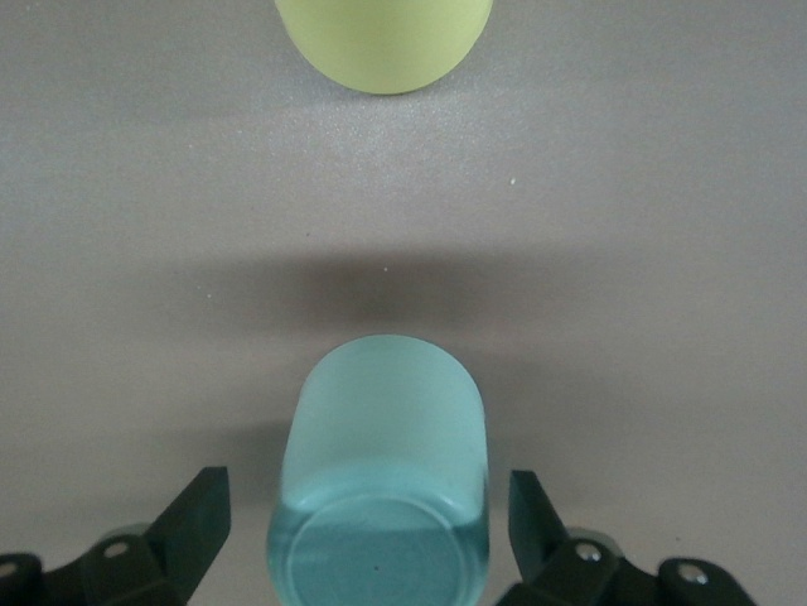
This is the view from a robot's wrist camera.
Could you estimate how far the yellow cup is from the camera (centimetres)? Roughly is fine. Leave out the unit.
14
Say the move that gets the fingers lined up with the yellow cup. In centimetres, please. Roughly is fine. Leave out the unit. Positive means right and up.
+0, +13
